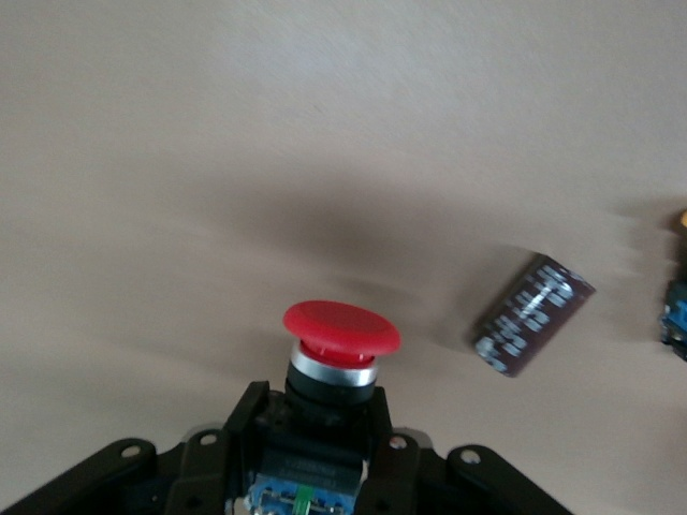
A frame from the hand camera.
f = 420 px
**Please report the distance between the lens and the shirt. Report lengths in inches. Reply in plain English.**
I can't see the shirt here.

**Locate the button with one point.**
(340, 328)

